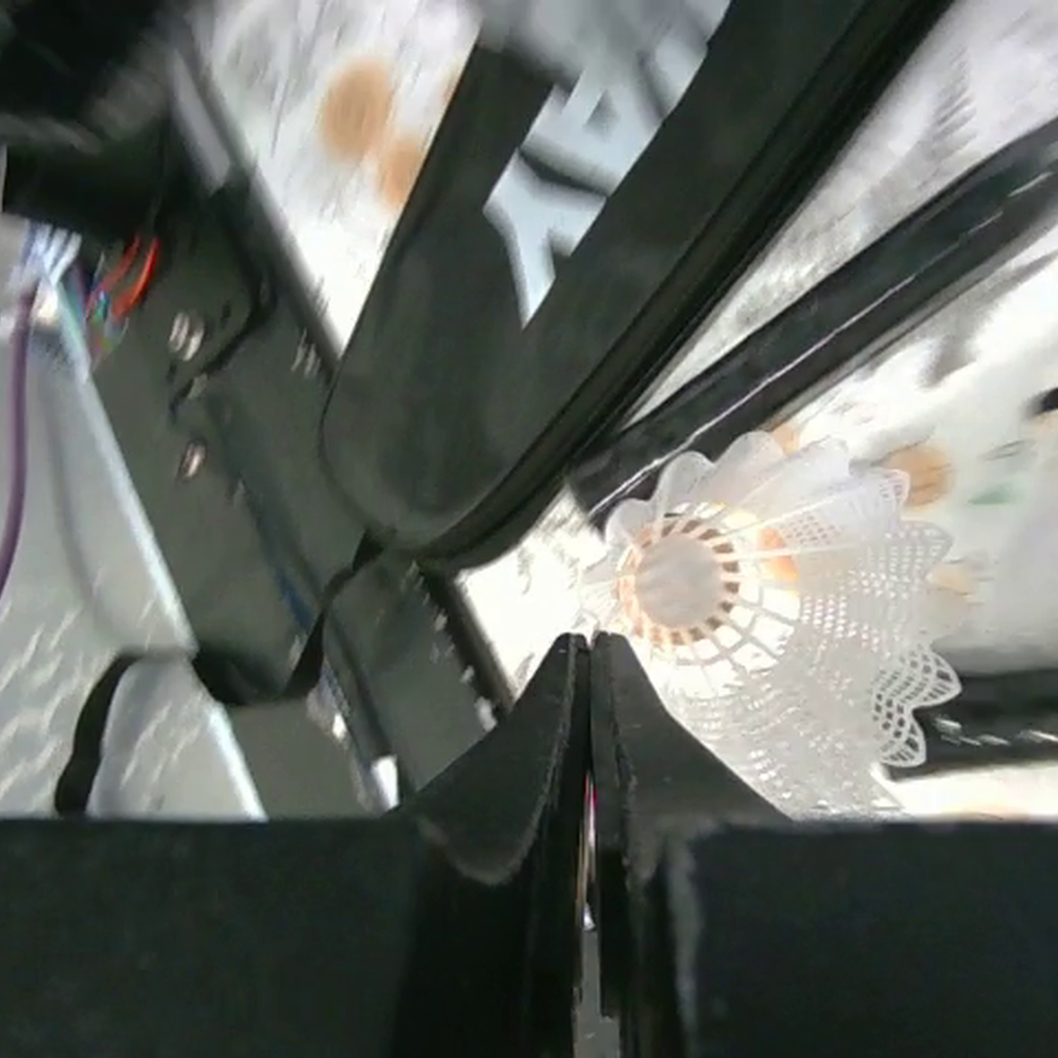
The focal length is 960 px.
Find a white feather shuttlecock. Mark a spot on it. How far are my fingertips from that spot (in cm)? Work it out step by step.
Where the fingertips would meet: pixel (592, 657), depth ~ 14.9 cm
White feather shuttlecock: pixel (761, 585), depth ~ 29.7 cm
Forward = object depth - fingertip depth = 29.7 - 14.9 = 14.8 cm
Right of the fingertips ~ 5.2 cm
Down from the fingertips ~ -0.4 cm
Total distance = sqrt(forward**2 + right**2 + down**2) = sqrt(14.8**2 + 5.2**2 + (-0.4)**2) = 15.7 cm
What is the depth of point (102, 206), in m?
0.404
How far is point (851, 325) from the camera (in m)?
0.265
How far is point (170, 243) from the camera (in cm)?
42.1
